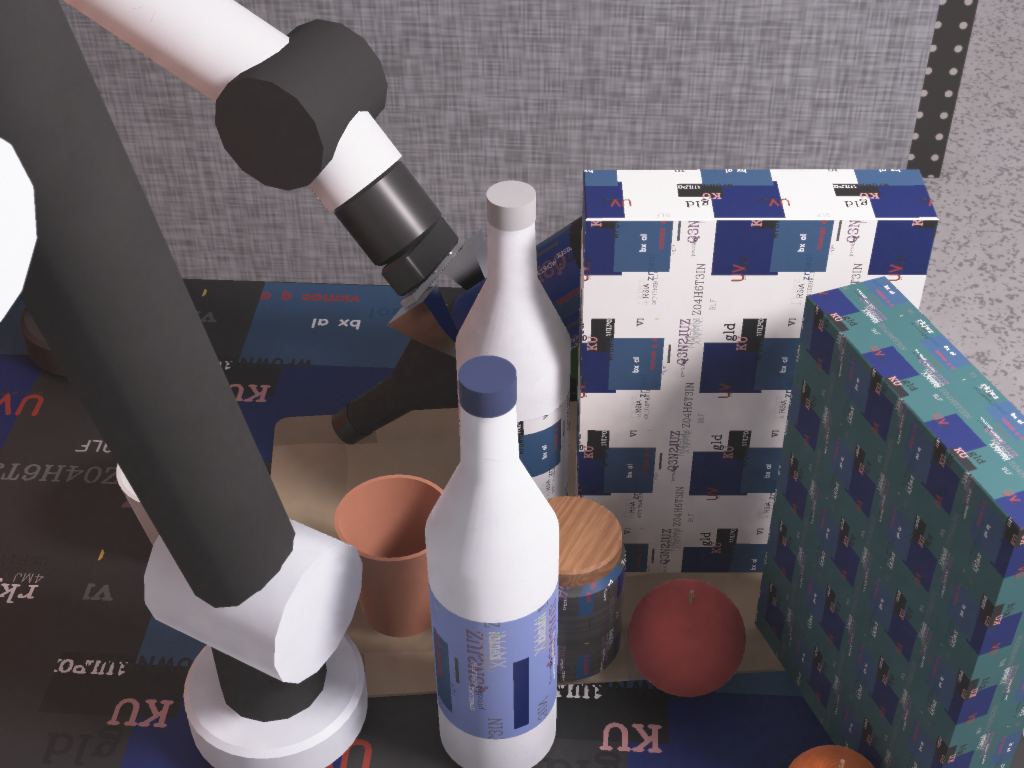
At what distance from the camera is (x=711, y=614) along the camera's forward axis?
0.89 meters

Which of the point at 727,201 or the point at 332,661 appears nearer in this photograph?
the point at 727,201

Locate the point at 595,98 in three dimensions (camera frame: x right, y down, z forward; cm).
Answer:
(8.0, -27.3, 133.2)

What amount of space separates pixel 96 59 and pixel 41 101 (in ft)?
2.88

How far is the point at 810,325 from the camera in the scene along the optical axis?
0.79m

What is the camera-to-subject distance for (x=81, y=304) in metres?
0.59

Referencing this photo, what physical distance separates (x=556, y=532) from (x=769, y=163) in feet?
2.28

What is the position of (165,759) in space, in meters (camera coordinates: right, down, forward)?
(-0.223, 0.241, 0.895)

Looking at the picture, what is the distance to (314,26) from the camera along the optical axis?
976mm

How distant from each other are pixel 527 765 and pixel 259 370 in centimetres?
46.0

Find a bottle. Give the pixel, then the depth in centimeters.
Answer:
(493, 586), 76.2 centimeters

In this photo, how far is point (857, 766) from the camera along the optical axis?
2.689 ft

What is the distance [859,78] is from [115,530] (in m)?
0.78

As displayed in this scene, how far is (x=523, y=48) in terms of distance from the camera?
1.30 m

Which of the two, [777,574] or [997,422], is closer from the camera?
[997,422]

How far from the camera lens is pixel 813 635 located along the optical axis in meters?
0.88

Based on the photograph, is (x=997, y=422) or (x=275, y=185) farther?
(x=275, y=185)

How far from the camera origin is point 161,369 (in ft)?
2.09
